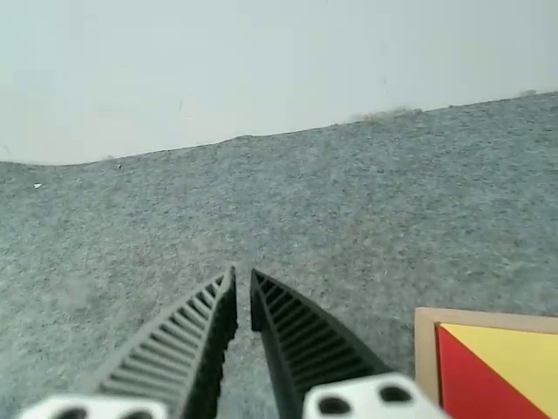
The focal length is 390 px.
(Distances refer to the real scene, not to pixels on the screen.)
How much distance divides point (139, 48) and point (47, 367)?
28.6 centimetres

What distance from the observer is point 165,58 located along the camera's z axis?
38.0cm

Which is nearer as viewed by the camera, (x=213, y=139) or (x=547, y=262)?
(x=547, y=262)

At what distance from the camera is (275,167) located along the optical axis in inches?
13.92

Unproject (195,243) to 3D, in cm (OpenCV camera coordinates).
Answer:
(-6.0, 2.3, 29.3)

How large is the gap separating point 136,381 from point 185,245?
0.720 feet

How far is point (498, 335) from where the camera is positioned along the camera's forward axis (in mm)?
188

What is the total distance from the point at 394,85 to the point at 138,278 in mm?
289

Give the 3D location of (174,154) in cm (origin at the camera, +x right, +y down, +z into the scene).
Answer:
(-10.5, -6.0, 40.5)

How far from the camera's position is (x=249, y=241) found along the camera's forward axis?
0.28m

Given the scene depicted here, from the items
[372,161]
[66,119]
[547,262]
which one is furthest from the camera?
[66,119]

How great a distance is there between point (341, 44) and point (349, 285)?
23.3 cm

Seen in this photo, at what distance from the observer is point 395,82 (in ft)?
1.24

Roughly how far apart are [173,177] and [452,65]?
0.28 metres

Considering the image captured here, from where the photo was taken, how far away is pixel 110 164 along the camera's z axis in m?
0.42

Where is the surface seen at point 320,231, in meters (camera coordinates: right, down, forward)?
(0.031, 0.013, 0.278)

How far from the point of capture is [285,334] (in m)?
0.10

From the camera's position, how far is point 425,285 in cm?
22.3

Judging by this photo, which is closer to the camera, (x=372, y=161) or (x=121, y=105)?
(x=372, y=161)

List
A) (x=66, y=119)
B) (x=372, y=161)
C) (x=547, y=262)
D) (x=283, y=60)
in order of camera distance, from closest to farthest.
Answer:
(x=547, y=262), (x=372, y=161), (x=283, y=60), (x=66, y=119)

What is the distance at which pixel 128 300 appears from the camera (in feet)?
0.86

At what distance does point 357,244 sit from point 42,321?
21.8cm

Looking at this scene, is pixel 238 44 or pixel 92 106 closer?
pixel 238 44
